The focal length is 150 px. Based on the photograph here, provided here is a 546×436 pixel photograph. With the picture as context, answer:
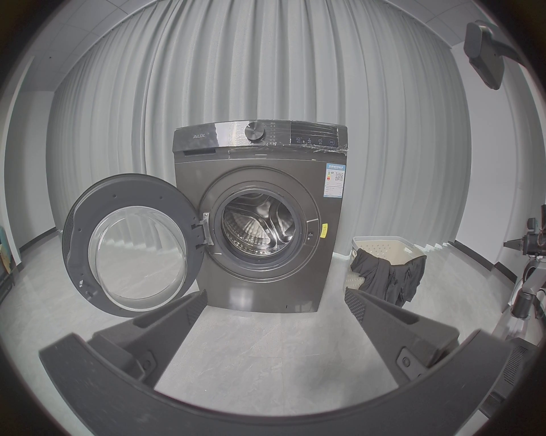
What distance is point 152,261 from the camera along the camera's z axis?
99.5 centimetres

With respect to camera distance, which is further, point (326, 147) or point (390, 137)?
point (390, 137)

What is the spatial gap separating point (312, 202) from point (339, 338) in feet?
2.07

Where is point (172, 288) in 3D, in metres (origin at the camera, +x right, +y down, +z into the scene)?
(-0.325, 0.230, 0.395)

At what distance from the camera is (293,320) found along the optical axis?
63.5 centimetres

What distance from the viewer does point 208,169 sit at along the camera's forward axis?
45.4cm

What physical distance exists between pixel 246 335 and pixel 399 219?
1.47 meters

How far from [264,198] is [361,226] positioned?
977 mm

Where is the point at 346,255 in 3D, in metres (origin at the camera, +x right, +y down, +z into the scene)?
(0.623, 0.321, 1.154)

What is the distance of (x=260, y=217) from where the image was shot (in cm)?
56.5

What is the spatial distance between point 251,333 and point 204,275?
1.137ft

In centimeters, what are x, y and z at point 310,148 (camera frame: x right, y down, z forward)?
(11.5, -21.2, 41.6)

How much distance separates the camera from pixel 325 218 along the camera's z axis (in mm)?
494

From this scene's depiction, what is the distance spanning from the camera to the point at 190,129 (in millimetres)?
410

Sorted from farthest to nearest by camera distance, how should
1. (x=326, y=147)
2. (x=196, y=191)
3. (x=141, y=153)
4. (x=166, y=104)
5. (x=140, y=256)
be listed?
1. (x=140, y=256)
2. (x=141, y=153)
3. (x=166, y=104)
4. (x=196, y=191)
5. (x=326, y=147)

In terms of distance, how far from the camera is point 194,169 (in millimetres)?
454

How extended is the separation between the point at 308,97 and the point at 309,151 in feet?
2.23

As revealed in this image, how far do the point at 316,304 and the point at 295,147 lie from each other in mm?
691

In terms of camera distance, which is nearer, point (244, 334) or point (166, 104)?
point (244, 334)

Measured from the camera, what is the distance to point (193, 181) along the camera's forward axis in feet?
1.54

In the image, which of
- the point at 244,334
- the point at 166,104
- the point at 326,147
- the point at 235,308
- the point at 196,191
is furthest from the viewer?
the point at 166,104

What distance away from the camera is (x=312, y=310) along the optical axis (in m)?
0.66

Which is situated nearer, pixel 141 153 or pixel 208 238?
pixel 208 238
